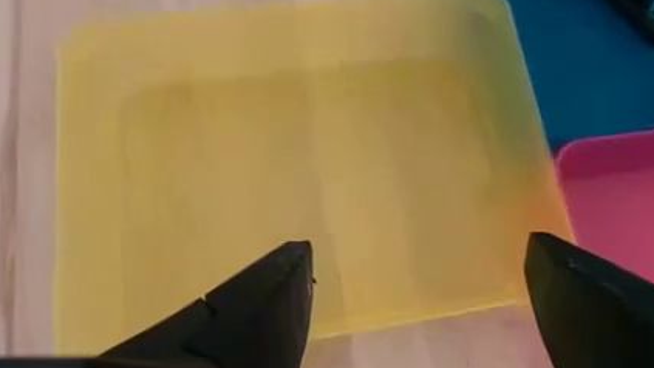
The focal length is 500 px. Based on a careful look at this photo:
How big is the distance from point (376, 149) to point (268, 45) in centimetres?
9.5

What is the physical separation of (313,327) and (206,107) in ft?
0.515

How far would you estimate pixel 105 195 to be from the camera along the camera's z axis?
32.0 centimetres

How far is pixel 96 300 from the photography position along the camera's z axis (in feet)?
0.996

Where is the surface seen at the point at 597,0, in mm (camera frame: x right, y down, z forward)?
(209, -141, 365)

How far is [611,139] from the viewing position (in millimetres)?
266

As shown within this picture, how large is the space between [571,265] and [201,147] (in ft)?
0.910

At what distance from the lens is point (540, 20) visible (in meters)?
0.359

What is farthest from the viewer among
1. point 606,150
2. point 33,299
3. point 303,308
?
point 33,299

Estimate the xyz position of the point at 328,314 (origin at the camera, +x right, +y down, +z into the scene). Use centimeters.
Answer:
(0.2, 7.8, 30.1)

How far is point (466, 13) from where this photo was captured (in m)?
0.307

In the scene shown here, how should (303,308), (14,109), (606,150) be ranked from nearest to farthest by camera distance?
1. (303,308)
2. (606,150)
3. (14,109)

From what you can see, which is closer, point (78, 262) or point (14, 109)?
point (78, 262)

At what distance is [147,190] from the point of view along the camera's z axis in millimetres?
322

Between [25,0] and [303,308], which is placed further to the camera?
[25,0]

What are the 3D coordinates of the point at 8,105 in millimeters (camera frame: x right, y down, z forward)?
(-203, -50, 336)

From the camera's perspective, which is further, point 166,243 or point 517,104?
point 166,243

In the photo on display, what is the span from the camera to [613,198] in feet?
1.050

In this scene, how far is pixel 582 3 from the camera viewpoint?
0.364 meters

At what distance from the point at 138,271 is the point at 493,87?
0.245m

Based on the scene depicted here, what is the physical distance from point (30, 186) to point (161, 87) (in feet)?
0.326

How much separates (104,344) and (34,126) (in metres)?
0.145

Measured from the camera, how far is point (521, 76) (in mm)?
272
